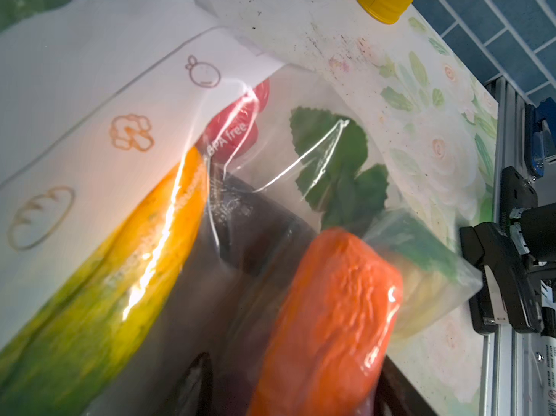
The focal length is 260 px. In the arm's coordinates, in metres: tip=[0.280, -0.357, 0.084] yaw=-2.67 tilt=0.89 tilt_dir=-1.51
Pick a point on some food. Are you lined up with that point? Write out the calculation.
Food: pixel (330, 335)
Spot straight below the gripper: (287, 363)
Gap right in the picture ≈ 0.001 m
Gap up in the picture ≈ 0.011 m
Picture right, in the arm's axes = (cos(yaw), sin(yaw)) = (cos(-2.67), sin(-2.67)) = (-0.891, -0.454)
Picture up, in the arm's axes = (-sin(yaw), cos(yaw)) = (0.454, -0.891)
Move = gap right · picture right + gap up · picture up = 0.001 · (-0.891, -0.454) + 0.011 · (0.454, -0.891) = (0.004, -0.010) m
New position = tip + move = (0.280, -0.357) + (0.004, -0.010) = (0.284, -0.367) m
Distance to move = √(0.004² + (-0.010)²) = 0.011 m
Lined up (within 0.02 m)? 0.011 < 0.02, so yes
